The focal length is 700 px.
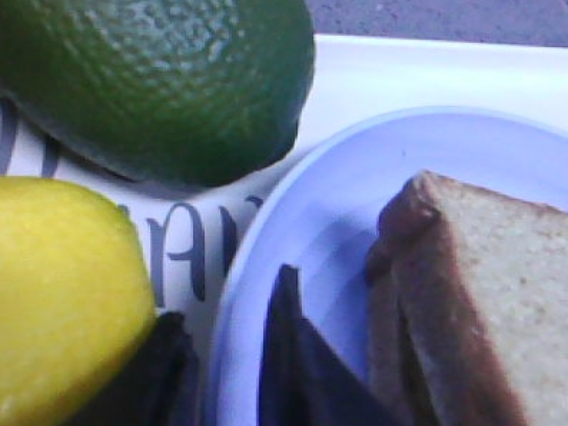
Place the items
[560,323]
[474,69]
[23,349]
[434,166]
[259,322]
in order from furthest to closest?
[474,69], [434,166], [259,322], [560,323], [23,349]

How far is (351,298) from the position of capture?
18.9 cm

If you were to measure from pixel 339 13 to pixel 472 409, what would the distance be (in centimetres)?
19.4

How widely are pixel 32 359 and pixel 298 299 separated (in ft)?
0.154

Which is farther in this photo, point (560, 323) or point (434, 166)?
point (434, 166)

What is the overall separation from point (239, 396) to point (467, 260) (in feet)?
0.180

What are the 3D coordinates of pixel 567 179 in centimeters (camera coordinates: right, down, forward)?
(9.4, -1.1, 24.1)

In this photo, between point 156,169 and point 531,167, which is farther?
point 531,167

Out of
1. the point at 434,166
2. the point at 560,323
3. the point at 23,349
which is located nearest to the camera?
the point at 23,349

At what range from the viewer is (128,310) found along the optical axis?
11.5 centimetres

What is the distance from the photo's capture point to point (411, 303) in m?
0.153

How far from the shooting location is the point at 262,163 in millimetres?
174

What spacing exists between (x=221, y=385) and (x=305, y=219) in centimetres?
5.6

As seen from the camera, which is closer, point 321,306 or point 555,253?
point 555,253

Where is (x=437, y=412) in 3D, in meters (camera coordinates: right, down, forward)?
(0.030, 0.039, 0.142)

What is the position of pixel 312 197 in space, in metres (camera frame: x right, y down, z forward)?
(0.008, -0.004, 0.188)

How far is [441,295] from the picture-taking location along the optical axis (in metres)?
0.143

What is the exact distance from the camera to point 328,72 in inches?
10.00

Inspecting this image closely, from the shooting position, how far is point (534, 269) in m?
0.145

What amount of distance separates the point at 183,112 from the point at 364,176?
0.068 meters

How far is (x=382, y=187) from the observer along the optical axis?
0.695 ft

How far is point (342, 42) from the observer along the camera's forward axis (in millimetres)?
258

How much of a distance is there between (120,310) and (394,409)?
7.4 cm
